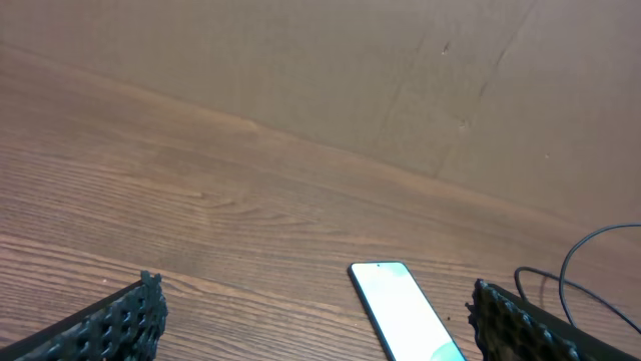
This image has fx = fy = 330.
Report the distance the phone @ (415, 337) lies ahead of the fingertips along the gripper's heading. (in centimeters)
Something like 13.5 centimeters.

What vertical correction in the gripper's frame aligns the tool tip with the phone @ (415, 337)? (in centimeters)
It's 19.0 centimeters down in the gripper's frame.

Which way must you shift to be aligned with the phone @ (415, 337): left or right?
I'd say right.

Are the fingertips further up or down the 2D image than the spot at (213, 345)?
In the 2D image, the fingertips appear further up.

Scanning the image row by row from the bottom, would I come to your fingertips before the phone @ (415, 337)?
No.

